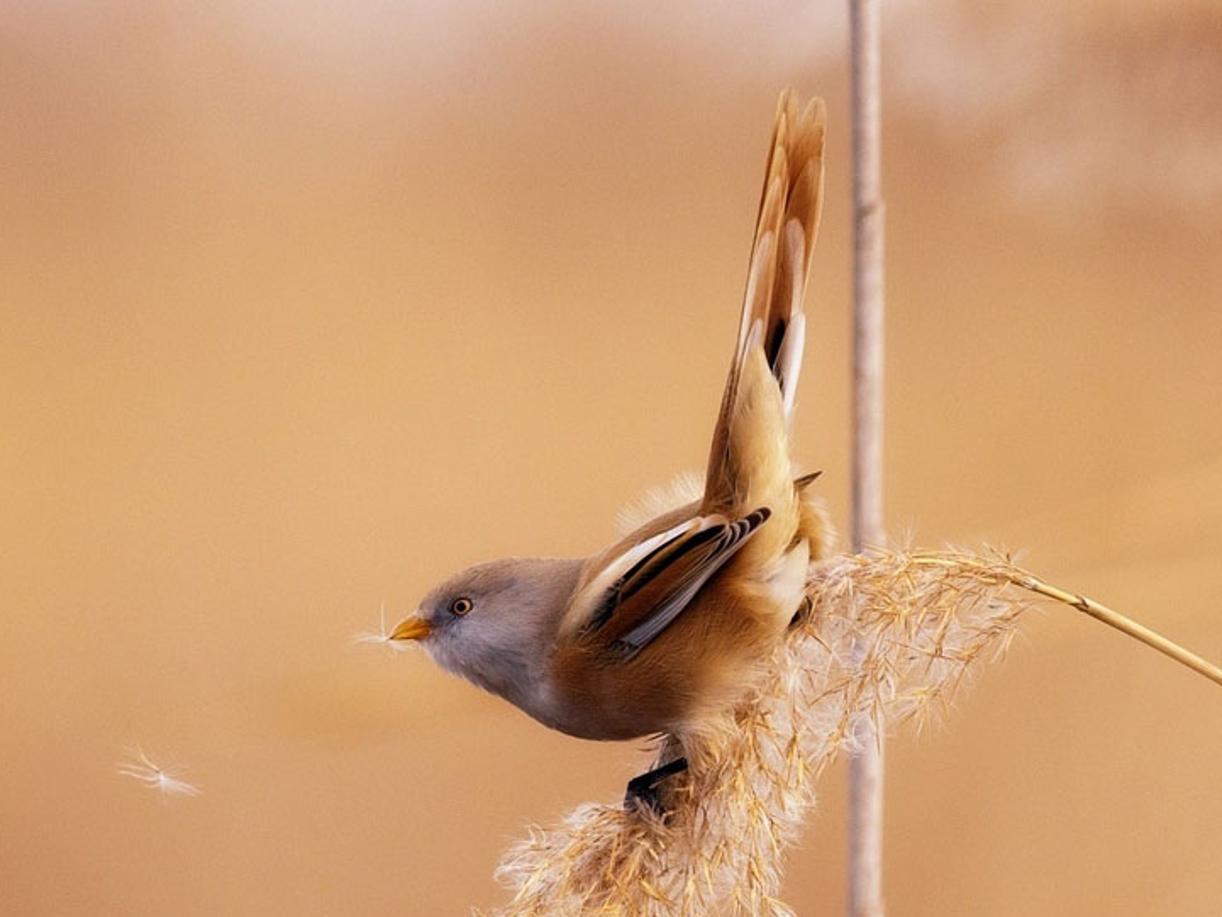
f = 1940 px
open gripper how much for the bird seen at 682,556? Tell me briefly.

Something like 52 mm.

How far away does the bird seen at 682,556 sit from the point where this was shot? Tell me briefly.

316 mm, roughly.

